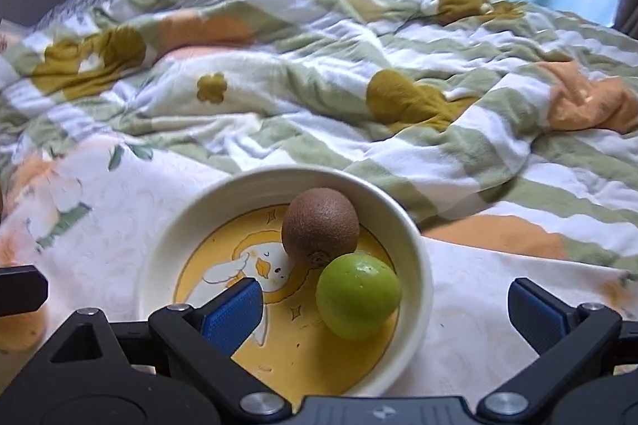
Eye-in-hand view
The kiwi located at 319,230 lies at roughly 26.3 cm from the camera.
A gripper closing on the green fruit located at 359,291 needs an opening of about 4.5 cm.
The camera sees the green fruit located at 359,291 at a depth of 22.4 cm.
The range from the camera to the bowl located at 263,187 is 31.2 cm.
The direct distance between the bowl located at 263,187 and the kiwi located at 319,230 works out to 7.6 cm.
